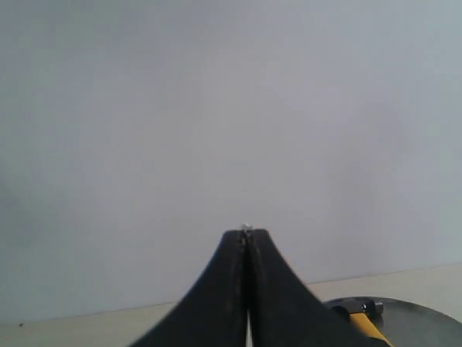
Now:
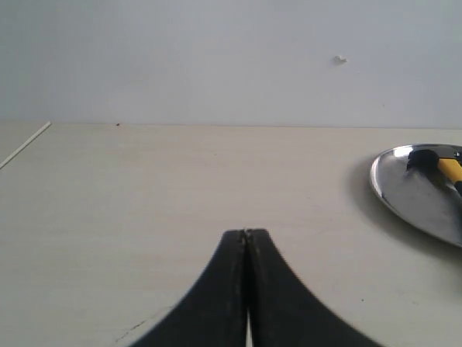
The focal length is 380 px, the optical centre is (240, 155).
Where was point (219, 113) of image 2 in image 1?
[136, 294]
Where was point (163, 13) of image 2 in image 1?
[74, 205]
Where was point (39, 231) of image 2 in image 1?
out of view
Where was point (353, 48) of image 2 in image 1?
[256, 216]
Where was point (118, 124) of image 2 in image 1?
[21, 324]
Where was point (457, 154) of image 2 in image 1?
[364, 307]
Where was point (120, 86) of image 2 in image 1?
[26, 281]
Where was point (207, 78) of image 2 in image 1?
[121, 260]
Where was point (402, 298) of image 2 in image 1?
out of view
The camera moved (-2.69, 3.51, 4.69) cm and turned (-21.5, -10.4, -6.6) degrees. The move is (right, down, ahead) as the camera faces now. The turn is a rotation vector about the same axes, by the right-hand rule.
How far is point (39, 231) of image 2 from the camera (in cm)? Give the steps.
Match in image 1: out of view, so can't triangulate
Depth ≈ 43.7 cm
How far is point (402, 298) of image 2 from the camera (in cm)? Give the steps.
Match in image 1: out of view, so can't triangulate
Depth ≈ 35.4 cm
